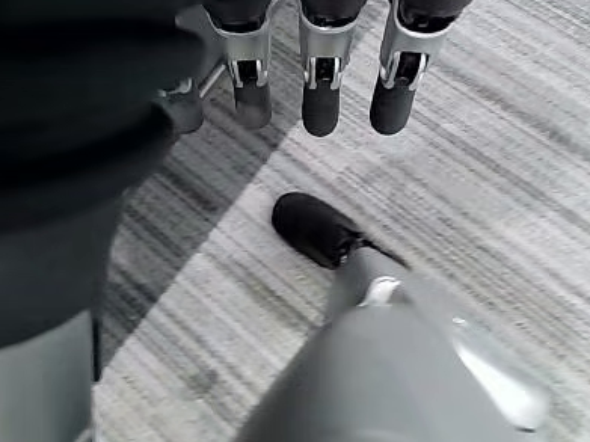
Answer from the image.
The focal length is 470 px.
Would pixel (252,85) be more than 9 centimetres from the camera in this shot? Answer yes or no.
yes

